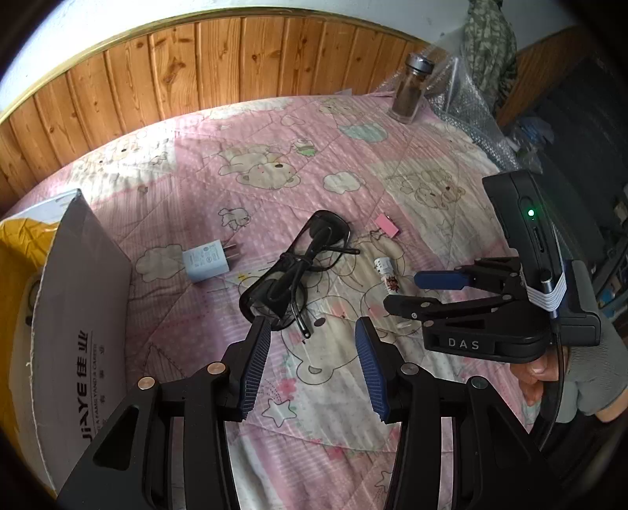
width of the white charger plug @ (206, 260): 1.4 in
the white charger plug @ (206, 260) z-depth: 8.7 in
